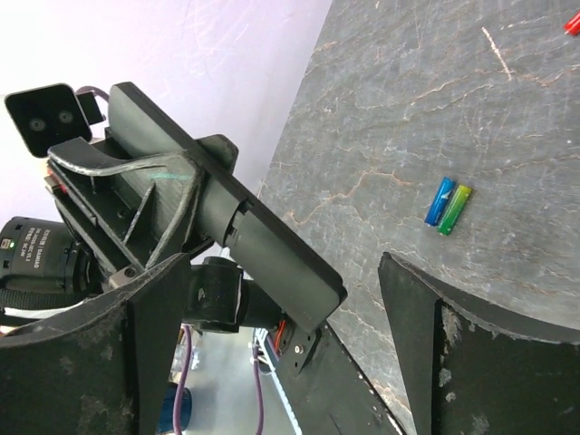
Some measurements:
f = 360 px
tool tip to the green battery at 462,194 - 20.1 cm.
